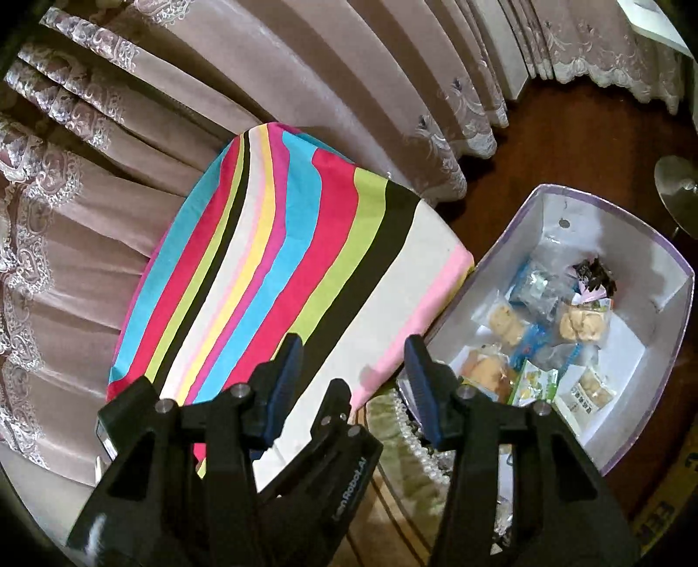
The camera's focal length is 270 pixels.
range delta the scale @ (384, 178) minus point (237, 393): not in this picture
relative depth point (362, 152) wrt the snacks @ (541, 336): 35.6 cm
